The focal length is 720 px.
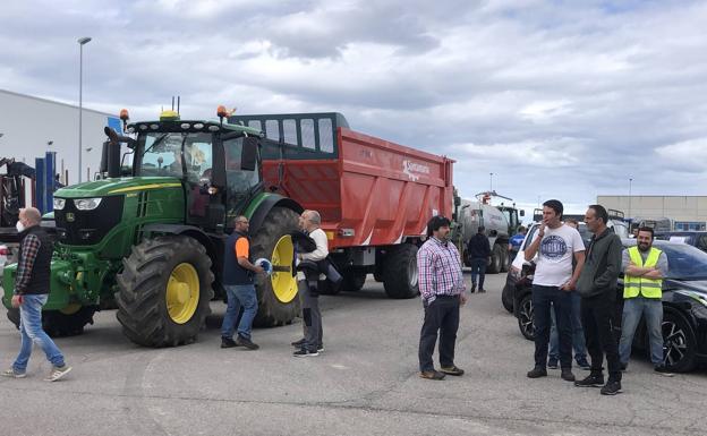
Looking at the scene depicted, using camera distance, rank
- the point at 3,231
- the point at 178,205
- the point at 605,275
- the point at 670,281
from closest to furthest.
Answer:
the point at 605,275
the point at 670,281
the point at 178,205
the point at 3,231

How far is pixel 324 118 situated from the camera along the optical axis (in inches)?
492

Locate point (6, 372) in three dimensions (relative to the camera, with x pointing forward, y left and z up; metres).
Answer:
(7.14, 3.46, -1.54)

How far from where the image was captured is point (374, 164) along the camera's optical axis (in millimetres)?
13805

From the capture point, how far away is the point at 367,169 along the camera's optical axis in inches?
530

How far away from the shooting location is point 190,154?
389 inches

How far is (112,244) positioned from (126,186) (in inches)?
29.4

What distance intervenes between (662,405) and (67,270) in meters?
6.41

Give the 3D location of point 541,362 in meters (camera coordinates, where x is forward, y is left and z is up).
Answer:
(7.43, -1.94, -1.50)

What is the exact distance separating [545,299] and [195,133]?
17.2 feet

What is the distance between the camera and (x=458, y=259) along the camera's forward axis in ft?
24.8

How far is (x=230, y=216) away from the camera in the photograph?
10102 mm

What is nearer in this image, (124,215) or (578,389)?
(578,389)

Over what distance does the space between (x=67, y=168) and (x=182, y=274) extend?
1342 inches

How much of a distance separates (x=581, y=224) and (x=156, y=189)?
7.92m

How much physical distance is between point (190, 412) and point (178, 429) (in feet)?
1.54

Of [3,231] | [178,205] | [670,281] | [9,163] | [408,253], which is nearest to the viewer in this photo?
[670,281]

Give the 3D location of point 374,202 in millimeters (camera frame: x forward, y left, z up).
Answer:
(13836, -405, 306)

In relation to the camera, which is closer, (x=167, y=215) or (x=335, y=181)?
(x=167, y=215)

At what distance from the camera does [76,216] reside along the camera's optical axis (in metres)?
8.64

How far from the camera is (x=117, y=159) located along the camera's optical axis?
10125 mm

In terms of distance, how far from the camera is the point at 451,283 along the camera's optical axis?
24.1 feet

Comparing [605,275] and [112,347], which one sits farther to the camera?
[112,347]
